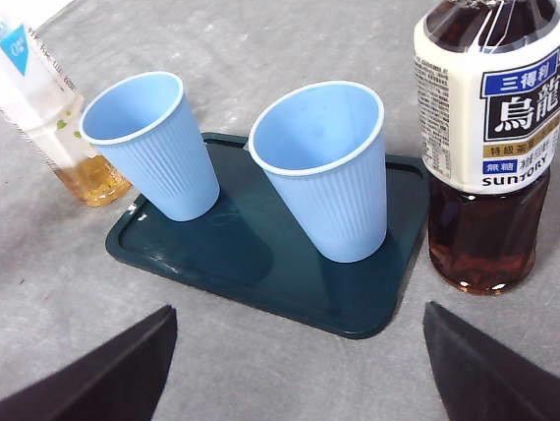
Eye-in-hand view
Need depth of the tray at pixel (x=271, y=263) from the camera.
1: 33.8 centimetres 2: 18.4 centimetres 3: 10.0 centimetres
1: 33.8 centimetres
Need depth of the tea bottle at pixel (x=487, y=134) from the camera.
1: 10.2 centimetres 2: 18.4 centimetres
2: 18.4 centimetres
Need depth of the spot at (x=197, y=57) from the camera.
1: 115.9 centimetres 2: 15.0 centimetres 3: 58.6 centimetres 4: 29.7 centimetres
3: 58.6 centimetres
